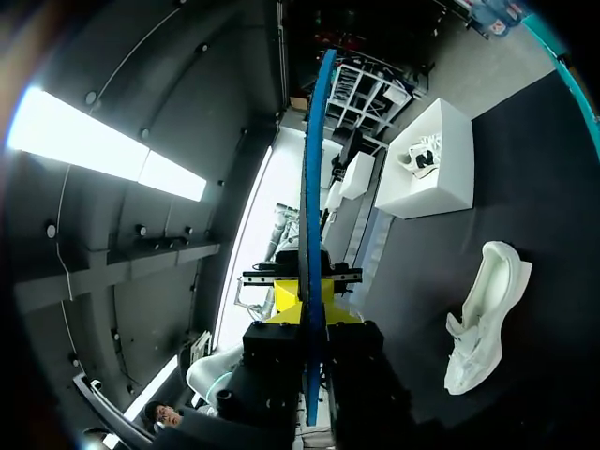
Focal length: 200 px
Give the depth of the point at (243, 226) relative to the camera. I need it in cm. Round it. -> Close to 457 cm.
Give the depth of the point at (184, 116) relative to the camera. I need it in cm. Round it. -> Close to 217 cm.
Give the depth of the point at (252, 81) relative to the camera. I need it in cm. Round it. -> Close to 320 cm.
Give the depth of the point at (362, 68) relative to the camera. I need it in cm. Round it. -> Close to 229 cm.
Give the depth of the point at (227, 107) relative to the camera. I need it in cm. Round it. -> Close to 319 cm.
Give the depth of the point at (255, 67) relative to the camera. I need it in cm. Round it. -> Close to 283 cm.
